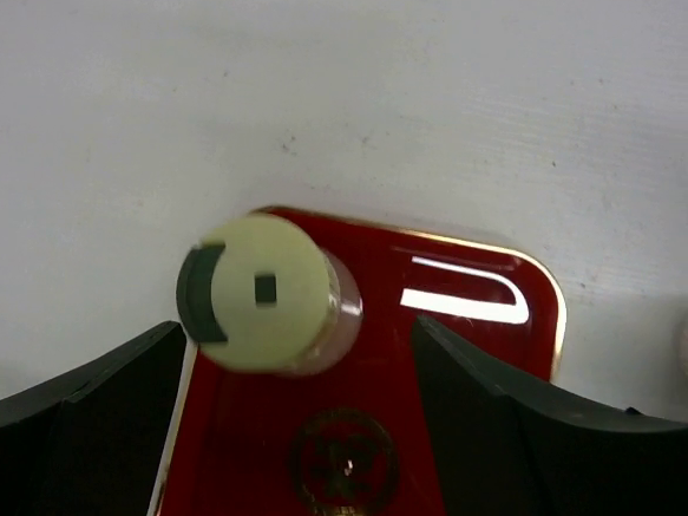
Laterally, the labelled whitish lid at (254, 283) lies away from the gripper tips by 1.2 centimetres to the left.
